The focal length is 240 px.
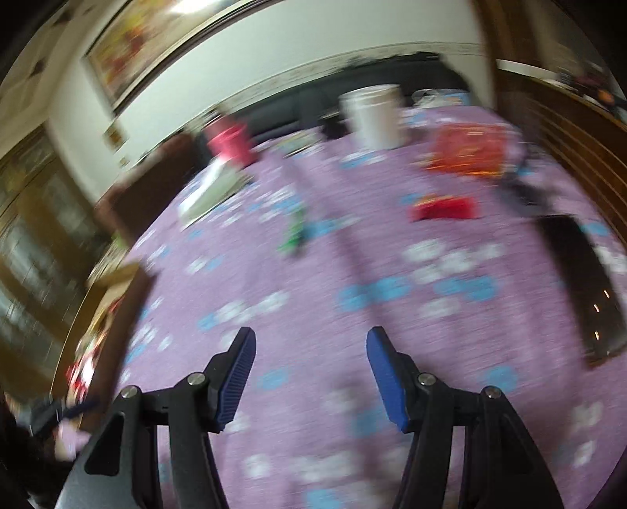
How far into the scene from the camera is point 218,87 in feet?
4.312

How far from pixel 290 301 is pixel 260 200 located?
0.218 m

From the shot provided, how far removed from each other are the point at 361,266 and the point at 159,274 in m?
0.338

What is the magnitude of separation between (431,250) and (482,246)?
0.052 m

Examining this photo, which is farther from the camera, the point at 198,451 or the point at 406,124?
the point at 406,124

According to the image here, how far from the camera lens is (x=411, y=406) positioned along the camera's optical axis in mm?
65

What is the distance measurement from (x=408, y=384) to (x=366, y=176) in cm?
30.1

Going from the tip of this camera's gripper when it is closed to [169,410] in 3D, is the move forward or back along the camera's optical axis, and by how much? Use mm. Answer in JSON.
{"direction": "back", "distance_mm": 74}

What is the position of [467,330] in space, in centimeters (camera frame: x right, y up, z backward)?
(11.3, -4.3, -14.2)

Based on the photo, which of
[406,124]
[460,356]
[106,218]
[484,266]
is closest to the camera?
[460,356]

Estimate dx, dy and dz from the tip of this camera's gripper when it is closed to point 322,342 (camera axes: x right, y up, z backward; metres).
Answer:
(0.009, -0.020, -0.052)

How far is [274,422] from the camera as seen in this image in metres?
0.148

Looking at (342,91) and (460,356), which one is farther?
(342,91)

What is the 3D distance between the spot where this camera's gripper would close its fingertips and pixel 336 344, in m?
0.054

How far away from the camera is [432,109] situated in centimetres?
41.8

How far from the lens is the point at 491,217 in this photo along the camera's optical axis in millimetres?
193

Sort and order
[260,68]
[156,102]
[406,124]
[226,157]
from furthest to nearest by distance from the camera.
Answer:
[156,102] → [260,68] → [226,157] → [406,124]

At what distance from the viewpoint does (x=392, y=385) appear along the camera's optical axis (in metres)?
0.077

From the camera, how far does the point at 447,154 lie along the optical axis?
0.883ft

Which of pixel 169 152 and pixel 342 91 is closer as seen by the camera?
pixel 342 91

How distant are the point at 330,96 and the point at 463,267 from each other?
138.7cm

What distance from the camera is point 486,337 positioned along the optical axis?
0.132 metres

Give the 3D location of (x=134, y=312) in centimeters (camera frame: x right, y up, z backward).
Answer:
(-27.8, -6.8, -30.5)

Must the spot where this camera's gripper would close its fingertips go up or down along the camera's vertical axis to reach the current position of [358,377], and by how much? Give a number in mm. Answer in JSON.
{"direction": "down", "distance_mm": 38}

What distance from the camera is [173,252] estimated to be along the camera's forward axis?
0.385 meters

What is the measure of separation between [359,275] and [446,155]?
0.747ft

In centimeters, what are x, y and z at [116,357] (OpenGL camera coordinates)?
(-27.9, -12.7, -24.8)
